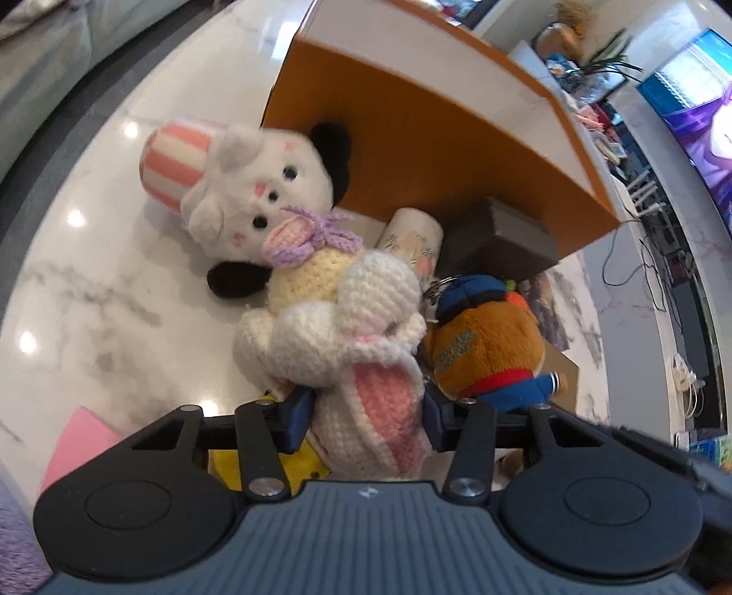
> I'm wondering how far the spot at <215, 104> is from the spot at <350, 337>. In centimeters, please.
24.7 cm
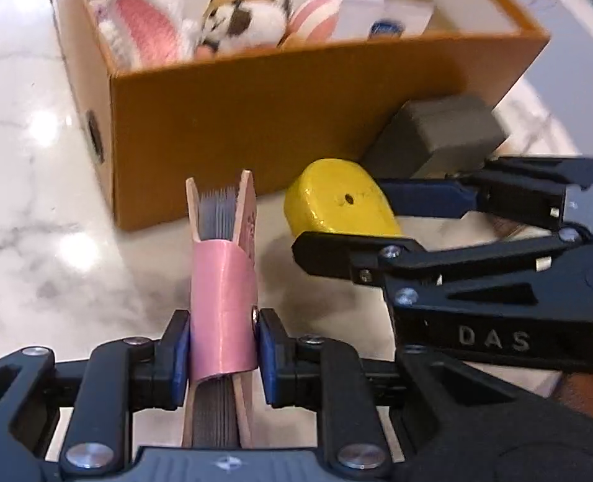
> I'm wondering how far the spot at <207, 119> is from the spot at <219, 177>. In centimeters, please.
5.1 cm
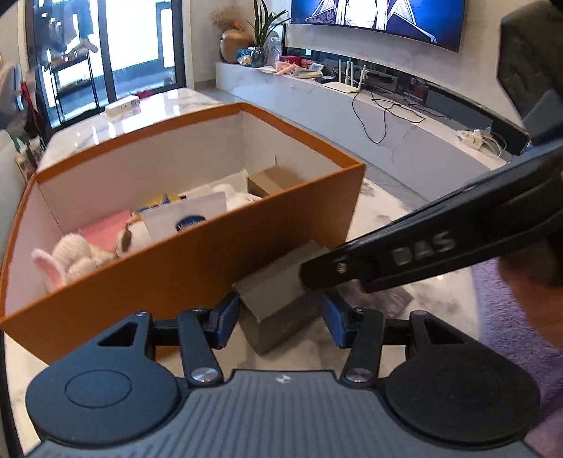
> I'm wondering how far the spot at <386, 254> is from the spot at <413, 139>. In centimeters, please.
115.3 cm
